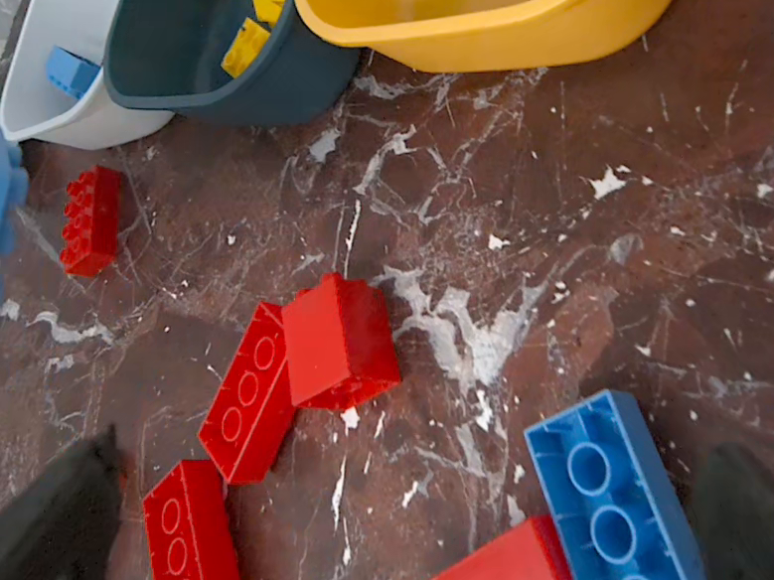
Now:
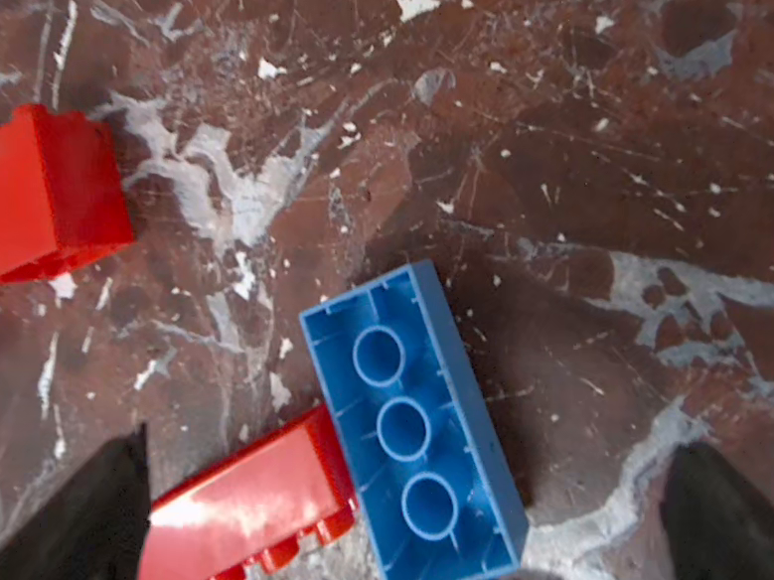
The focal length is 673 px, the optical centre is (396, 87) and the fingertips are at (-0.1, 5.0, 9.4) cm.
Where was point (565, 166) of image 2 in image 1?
[744, 312]
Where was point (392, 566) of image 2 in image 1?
out of view
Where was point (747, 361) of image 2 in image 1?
out of view
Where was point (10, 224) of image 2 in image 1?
[319, 360]
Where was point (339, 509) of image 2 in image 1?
out of view
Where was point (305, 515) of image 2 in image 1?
out of view
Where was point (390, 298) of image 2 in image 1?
[596, 420]
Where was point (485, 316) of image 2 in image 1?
[687, 448]
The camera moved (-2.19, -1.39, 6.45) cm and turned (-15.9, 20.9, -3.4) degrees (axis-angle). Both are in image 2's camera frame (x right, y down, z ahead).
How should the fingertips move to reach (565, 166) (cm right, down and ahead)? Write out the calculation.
In image 1: (744, 312)
Lens distortion: small
Corrected for the turn = (744, 312) rotated by (15.9, -20.9, 3.4) degrees = (455, 114)
Shift in x = 455 − 565 = -110 px
Pixels from centre = 455 − 396 = 59 px
Depth = (focal length × move right − pixels from centre × move ahead) ÷ shift = (673 × (-2.19) − 59 × 6.45) ÷ (-110) = (-1473.87 − 380.55) ÷ (-110) = -1854.42 ÷ (-110) = 16.9 cm
Right of the camera ≈ 4.2 cm
Down from the camera ≈ 1.8 cm
From the fingertips = (right, down, depth) − fingertips = (4.2, 1.8, 16.9) − (-0.1, 5.0, 9.4) = (4.3, -3.2, 7.5) cm
Is that point where the fingertips would close? no
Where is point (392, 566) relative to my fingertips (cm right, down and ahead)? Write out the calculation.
In image 1: out of view, so can't triangulate
Depth by eye ≈ 15.2 cm
Right of the camera ≈ -0.1 cm
Down from the camera ≈ 10.1 cm
From the fingertips = (right, down, depth) − fingertips = (-0.1, 10.1, 15.2) − (-0.1, 5.0, 9.4) = (0.0, 5.1, 5.8) cm
Is that point where the fingertips would close? no
